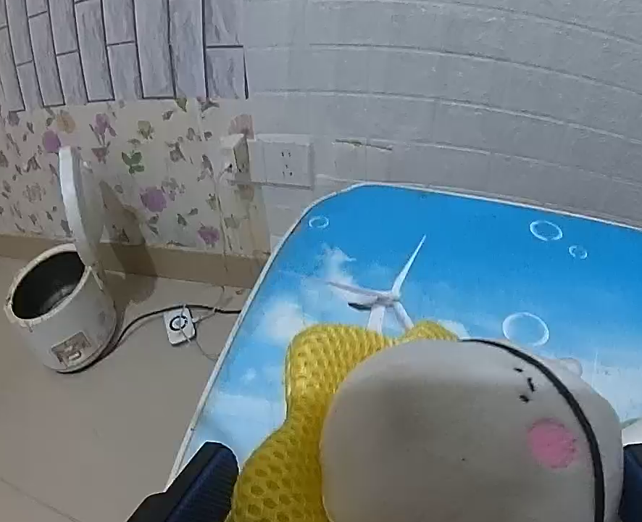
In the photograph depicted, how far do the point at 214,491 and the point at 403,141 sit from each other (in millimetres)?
651

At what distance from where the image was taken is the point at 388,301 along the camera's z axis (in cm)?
19.5

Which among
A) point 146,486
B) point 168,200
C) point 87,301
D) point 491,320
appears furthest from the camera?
point 168,200

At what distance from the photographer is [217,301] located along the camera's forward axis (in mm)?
978

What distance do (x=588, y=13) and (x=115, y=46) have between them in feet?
2.479

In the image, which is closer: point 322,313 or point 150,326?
point 322,313

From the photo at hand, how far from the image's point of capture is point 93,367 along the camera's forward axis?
0.869 m

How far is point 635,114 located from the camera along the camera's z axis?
517 millimetres

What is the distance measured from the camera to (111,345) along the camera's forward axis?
2.986ft

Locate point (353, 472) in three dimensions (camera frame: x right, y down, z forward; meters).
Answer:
(0.005, 0.043, 0.084)

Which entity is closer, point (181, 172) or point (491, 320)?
point (491, 320)

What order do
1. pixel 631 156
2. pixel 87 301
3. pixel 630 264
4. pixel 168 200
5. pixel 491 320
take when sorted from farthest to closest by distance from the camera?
pixel 168 200, pixel 87 301, pixel 631 156, pixel 630 264, pixel 491 320

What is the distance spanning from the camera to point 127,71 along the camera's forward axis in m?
0.713

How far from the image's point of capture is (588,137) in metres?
0.571

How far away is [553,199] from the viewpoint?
65.9 cm

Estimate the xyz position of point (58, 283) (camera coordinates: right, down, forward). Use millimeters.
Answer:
(-616, 27, 906)

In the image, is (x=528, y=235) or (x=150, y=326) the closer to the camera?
(x=528, y=235)

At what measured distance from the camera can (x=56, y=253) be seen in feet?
2.879

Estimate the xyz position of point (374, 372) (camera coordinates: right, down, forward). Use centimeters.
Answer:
(1.2, 2.4, 9.5)

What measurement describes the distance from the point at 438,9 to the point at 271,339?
0.538 meters

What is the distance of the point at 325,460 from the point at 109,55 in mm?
845

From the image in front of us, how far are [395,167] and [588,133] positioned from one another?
313 millimetres

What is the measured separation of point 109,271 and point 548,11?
1.101 m
